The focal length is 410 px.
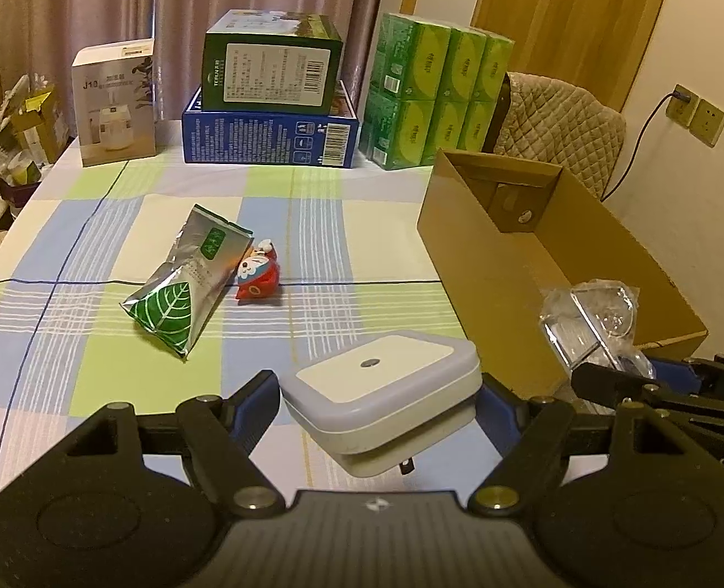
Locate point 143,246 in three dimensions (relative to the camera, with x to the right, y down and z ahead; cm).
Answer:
(-27.3, -5.7, 46.5)

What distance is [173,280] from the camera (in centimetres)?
38.2

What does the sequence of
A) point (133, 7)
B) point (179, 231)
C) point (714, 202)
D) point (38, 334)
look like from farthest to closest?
point (133, 7)
point (714, 202)
point (179, 231)
point (38, 334)

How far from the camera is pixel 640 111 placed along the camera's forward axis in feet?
2.678

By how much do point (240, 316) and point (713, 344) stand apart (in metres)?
0.942

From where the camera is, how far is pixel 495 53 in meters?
0.626

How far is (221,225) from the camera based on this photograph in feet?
1.557

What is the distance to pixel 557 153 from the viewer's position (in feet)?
2.857

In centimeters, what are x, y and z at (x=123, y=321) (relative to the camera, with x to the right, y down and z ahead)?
(-25.0, 3.0, 38.3)

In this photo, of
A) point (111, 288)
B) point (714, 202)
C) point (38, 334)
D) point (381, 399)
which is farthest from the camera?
point (714, 202)

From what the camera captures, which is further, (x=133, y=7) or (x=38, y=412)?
(x=133, y=7)

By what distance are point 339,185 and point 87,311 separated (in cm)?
41.3

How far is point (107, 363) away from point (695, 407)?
44.0cm

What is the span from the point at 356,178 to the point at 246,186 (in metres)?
0.180

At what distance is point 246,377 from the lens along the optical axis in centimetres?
36.9

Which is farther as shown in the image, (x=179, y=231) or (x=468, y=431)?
(x=179, y=231)

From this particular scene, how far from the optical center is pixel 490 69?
0.651 meters

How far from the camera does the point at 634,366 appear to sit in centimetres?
18.3

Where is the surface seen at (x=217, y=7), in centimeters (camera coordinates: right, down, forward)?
(-54.3, -104.3, 118.4)

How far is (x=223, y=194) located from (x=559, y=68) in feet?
2.564

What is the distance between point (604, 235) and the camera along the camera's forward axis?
0.481m

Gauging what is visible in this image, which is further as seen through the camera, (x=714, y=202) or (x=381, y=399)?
(x=714, y=202)

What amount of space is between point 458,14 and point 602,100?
1.441 feet
